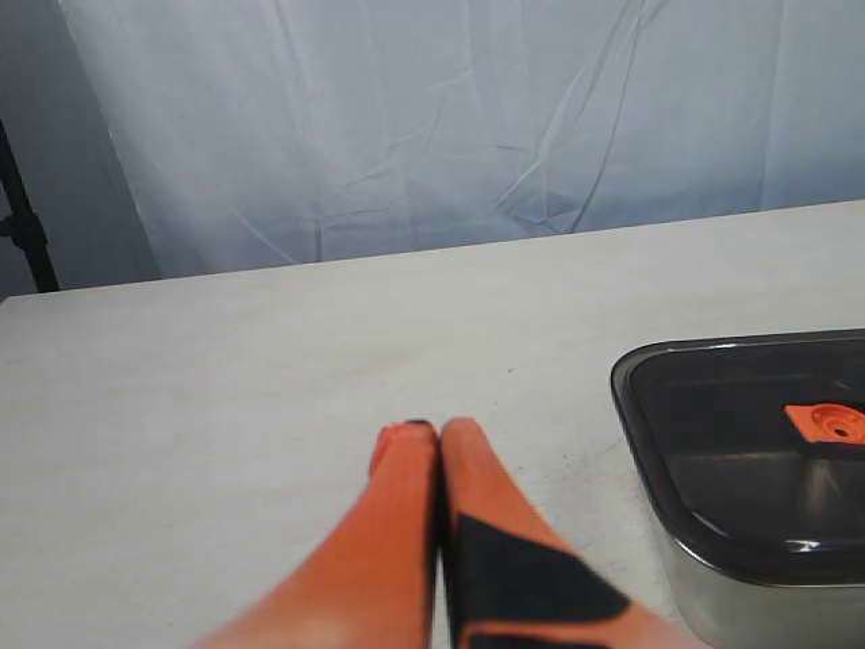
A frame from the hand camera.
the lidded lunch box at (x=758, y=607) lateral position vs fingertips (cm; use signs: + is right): +12
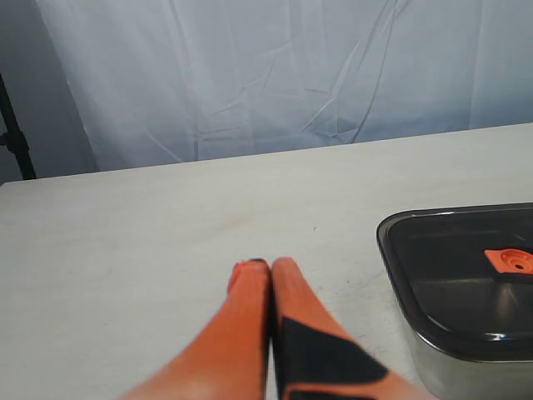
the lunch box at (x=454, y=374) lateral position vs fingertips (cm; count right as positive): +12
